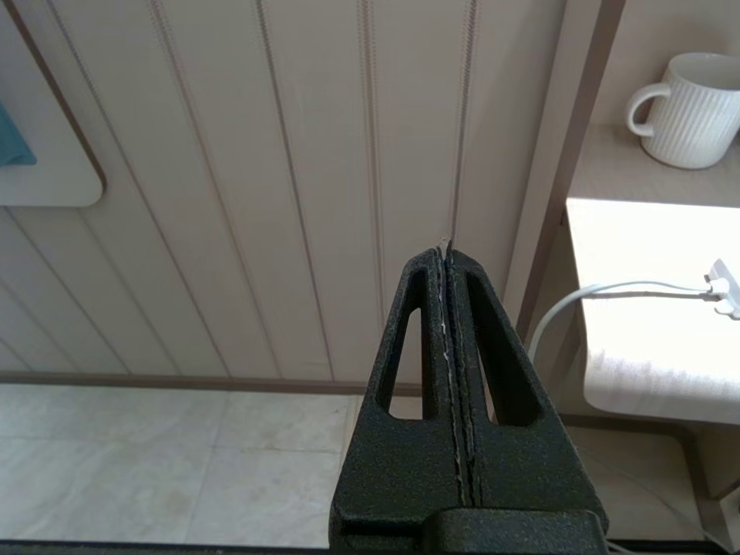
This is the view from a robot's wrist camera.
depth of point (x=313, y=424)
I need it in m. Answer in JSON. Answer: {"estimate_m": 1.103}
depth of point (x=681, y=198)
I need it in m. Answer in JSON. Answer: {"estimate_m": 0.503}
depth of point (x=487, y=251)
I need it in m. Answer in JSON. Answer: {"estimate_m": 0.808}
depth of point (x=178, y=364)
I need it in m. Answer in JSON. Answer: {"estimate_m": 1.130}
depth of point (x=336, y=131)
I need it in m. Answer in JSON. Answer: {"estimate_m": 0.682}
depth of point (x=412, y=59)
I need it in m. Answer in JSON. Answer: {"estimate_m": 0.600}
